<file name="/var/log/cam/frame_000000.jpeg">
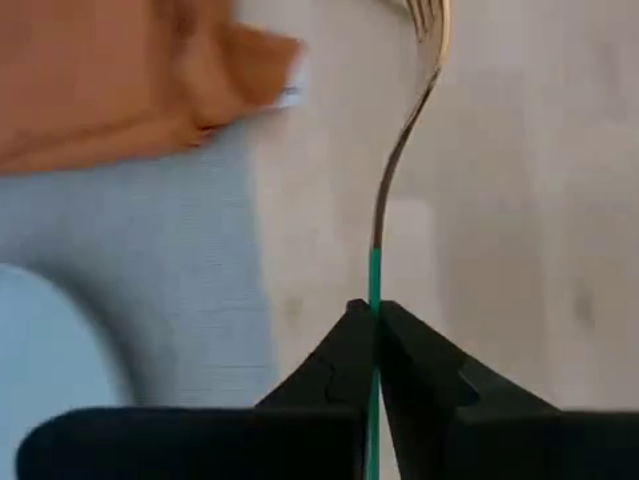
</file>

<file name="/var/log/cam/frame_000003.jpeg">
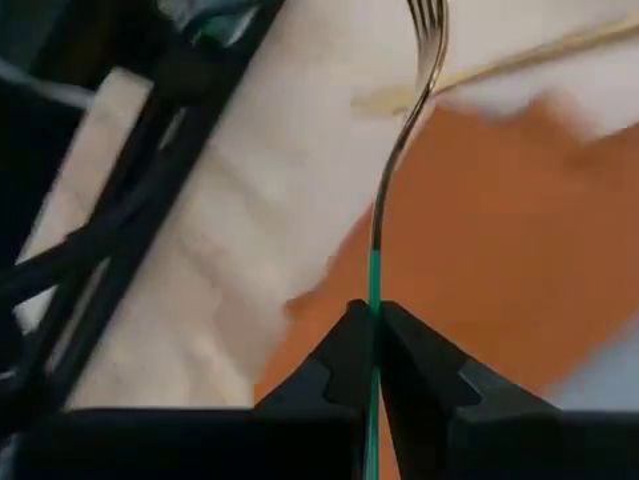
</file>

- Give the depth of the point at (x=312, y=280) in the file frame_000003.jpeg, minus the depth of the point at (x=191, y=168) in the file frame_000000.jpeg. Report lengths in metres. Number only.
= 0.047
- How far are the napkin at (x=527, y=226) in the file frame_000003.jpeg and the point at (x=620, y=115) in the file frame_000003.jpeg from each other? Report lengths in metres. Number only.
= 0.073
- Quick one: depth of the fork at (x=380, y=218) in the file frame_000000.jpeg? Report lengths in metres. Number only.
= 0.200
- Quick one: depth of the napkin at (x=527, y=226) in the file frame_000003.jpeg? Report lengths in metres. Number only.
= 0.187
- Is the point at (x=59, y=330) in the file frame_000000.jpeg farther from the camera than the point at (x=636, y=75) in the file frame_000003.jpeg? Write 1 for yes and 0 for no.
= 1
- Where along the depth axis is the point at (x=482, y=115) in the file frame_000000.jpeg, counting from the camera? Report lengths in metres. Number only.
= 0.184
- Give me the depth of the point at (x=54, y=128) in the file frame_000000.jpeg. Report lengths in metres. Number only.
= 0.243
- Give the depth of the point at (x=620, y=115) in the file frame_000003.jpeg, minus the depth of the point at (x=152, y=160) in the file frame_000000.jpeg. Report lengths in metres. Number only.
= -0.055
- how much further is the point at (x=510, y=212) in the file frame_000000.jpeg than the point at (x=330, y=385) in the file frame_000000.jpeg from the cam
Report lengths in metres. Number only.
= 0.117
